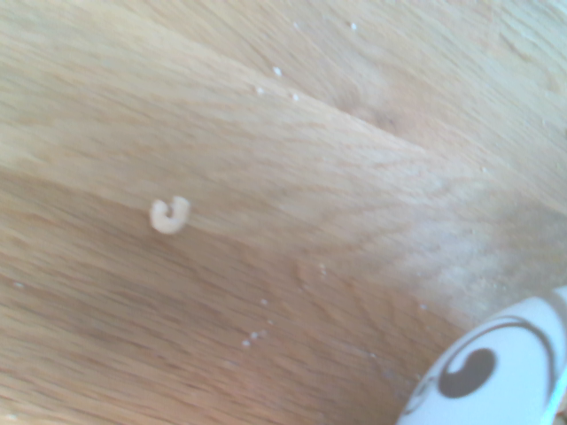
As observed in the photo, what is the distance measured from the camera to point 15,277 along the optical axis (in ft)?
0.388

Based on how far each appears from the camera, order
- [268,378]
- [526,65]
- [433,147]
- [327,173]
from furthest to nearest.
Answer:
[526,65] > [433,147] > [327,173] > [268,378]

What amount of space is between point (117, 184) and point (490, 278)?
0.420 ft

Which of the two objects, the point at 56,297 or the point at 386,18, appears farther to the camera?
the point at 386,18

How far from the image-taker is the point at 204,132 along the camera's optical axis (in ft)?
0.477

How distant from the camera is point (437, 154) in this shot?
0.608 ft

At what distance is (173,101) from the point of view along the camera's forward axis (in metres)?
0.143

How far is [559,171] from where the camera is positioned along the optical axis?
0.216m

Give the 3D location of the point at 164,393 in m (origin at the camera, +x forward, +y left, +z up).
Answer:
(0.128, 0.028, -0.043)

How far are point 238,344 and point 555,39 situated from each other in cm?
19.1

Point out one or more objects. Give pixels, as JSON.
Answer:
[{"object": "bowl", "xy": [496, 371]}]

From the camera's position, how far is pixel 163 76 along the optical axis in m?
0.143

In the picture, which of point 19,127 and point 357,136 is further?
point 357,136

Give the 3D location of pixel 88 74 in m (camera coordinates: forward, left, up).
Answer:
(0.134, 0.048, 0.034)

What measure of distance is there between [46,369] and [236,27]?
0.339 ft

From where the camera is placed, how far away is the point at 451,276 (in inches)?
7.02

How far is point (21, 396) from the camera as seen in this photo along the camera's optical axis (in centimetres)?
11.5
